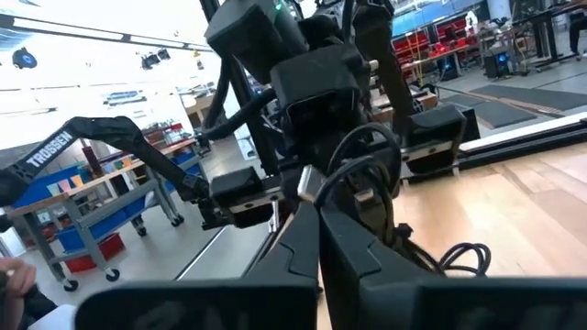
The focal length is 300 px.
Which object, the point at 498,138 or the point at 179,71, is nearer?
the point at 498,138

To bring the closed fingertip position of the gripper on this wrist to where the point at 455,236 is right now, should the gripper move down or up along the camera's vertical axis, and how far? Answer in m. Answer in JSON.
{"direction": "down", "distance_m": 0.093}

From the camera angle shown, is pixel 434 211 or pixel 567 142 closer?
pixel 434 211

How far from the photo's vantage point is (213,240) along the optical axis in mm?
2879

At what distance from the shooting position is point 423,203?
22.49 inches

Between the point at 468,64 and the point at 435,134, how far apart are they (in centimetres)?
588.7

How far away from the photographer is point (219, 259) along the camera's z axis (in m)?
2.417

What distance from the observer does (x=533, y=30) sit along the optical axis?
4.469m

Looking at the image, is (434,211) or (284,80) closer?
(284,80)

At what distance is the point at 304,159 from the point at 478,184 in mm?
504

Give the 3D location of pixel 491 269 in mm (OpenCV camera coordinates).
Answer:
(243, 130, 354)

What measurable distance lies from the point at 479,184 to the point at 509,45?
5.398m

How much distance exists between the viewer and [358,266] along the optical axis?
0.203 ft

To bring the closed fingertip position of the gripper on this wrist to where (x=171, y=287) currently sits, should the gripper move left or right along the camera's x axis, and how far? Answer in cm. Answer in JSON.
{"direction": "left", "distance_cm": 2.4}

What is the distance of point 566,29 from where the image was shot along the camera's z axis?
442.7 cm

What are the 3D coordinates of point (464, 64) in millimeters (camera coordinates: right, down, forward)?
(2993, -1694, 5039)

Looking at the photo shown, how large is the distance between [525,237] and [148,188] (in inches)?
143.50

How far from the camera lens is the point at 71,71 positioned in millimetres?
3777

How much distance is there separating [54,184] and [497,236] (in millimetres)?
2989

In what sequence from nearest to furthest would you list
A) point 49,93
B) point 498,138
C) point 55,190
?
point 498,138 → point 55,190 → point 49,93

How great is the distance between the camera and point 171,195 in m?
3.689

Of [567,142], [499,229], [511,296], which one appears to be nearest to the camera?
[511,296]

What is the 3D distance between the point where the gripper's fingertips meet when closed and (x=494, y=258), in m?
0.374

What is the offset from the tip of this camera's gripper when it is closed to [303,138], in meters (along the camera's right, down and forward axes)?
(-0.003, -0.034, 0.091)

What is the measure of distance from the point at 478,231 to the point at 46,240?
11.878ft

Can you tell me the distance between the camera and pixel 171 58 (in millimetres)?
4717

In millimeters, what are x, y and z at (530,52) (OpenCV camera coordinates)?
(3769, -1730, 4571)
